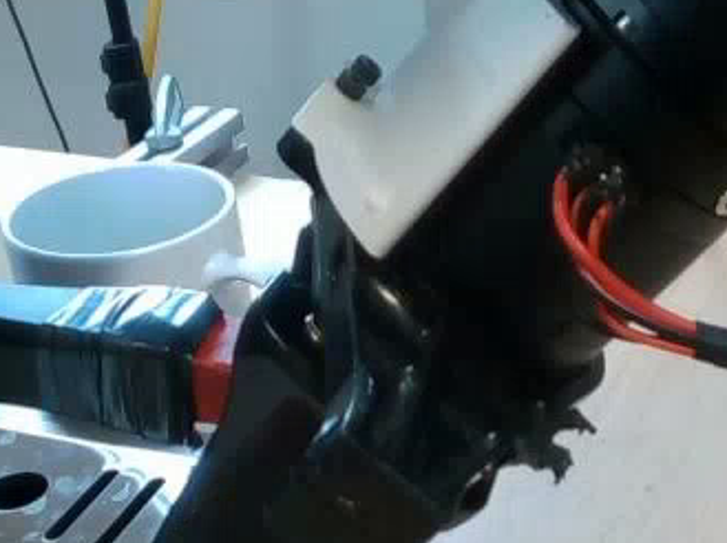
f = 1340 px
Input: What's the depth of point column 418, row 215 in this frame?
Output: 22.4 centimetres
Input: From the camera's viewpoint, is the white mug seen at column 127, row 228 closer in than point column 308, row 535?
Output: nope
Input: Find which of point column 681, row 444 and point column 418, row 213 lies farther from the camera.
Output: point column 681, row 444
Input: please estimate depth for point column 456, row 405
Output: 23.2 centimetres
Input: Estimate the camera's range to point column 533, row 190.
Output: 22.2 centimetres
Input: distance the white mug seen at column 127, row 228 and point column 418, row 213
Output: 30.8 centimetres
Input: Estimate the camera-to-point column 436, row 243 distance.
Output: 22.8 centimetres
